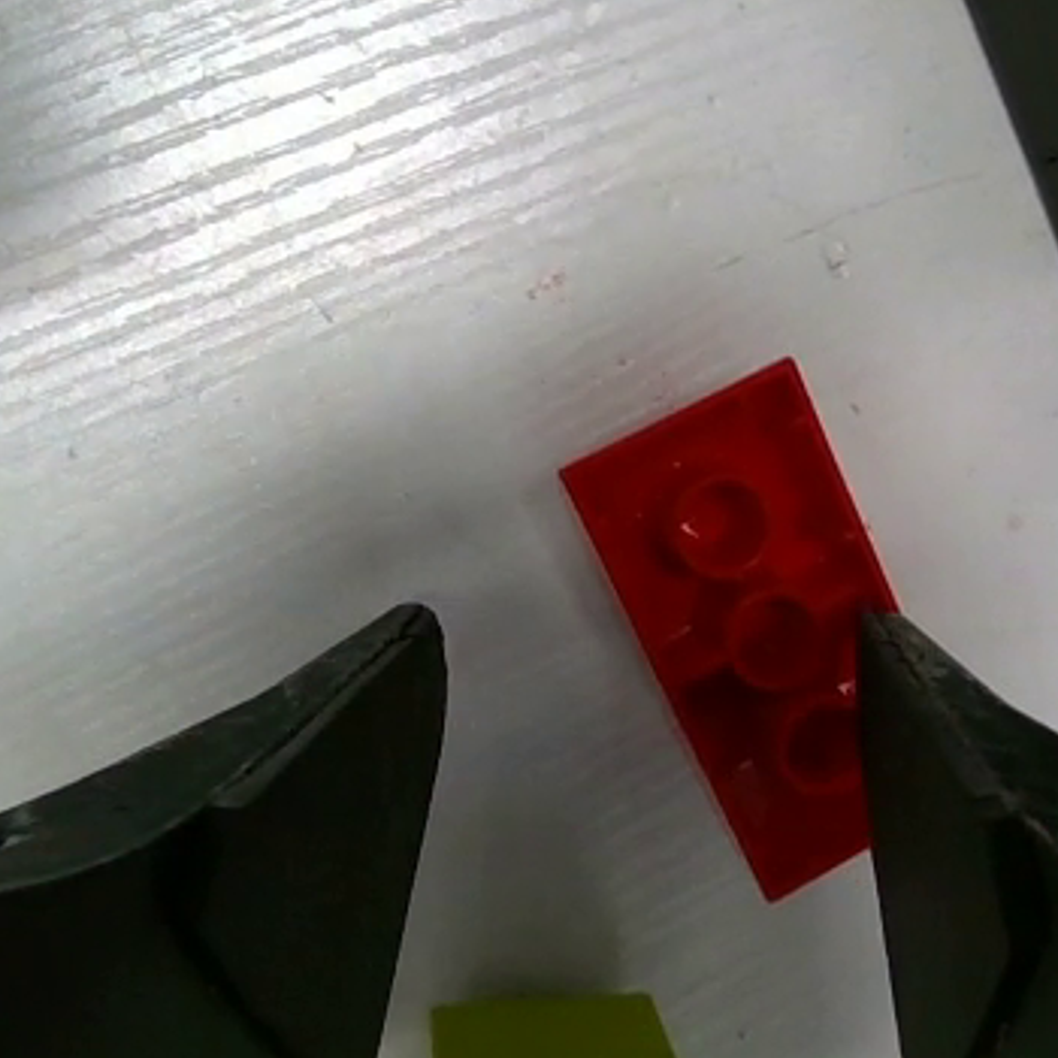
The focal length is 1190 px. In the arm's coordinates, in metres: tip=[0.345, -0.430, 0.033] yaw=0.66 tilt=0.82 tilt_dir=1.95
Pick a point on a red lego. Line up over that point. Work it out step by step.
Red lego: at (720, 521)
Where the gripper would land: (633, 627)
Error right in the picture ≈ 0.012 m
Error up in the picture ≈ 0.014 m
Picture right, in the arm's axes = (cos(yaw), sin(yaw)) = (cos(0.66), sin(0.66)) = (0.790, 0.613)
Picture up, in the arm's axes = (-sin(yaw), cos(yaw)) = (-0.613, 0.790)
Move = error right · picture right + error up · picture up = 0.012 · (0.790, 0.613) + 0.014 · (-0.613, 0.790) = (0.001, 0.018) m
New position = tip + move = (0.345, -0.430) + (0.001, 0.018) = (0.346, -0.412) m
Length of the move = √(0.001² + 0.018²) = 0.018 m
Already lined up (within 0.02 m)? 0.018 < 0.02, so yes
